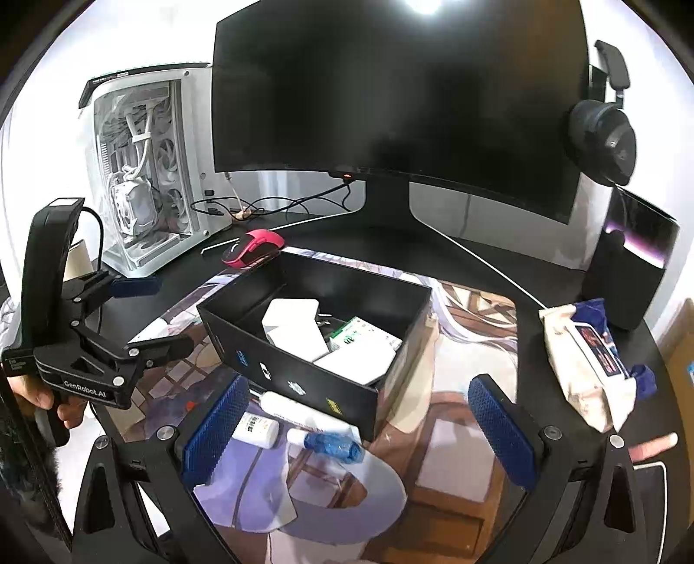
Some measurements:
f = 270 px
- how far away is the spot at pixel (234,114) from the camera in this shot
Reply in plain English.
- I'd estimate 34.5 cm.
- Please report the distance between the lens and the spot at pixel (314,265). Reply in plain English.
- Somewhere near 26.8 cm.
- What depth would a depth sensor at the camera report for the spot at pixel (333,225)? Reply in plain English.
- Close to 52.0 cm.
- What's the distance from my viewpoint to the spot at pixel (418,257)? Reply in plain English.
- Its depth is about 42.1 cm.
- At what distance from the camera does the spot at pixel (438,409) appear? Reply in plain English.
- Estimated at 20.5 cm.
